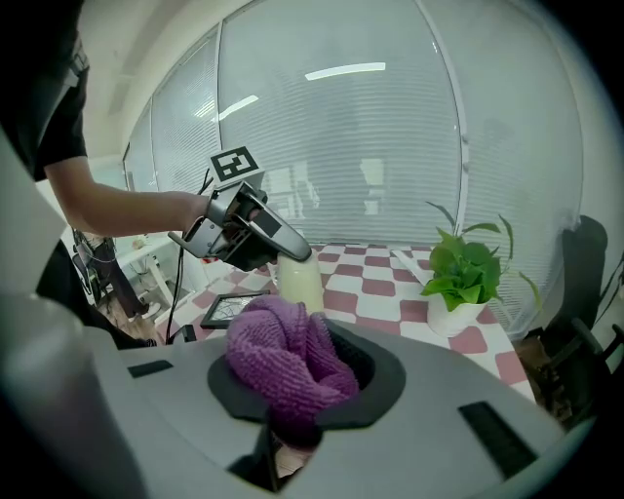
Input: How much farther than the surface at (331, 259) is the surface at (217, 136) from the camera? Measure in metres.
Output: 0.098
Input: whether the surface at (324, 241) is farther from the viewer than the surface at (360, 220)
Answer yes or no.
Output: yes
Input: What's the camera depth reading for the surface at (346, 228)? Measure in metres.
Output: 0.630
Input: Tell me how far it is between the surface at (217, 136) and the surface at (331, 259). Measure in metres.
Output: 0.880
Input: Looking at this photo, what's the depth of the surface at (339, 211)? Measure in metres.
Output: 0.611
Input: How far do you reckon the surface at (339, 211) is from the surface at (360, 220)? Measure in metres.
Output: 0.094
Input: Camera-to-surface at (259, 125) range? Measure in metres.
Output: 0.553
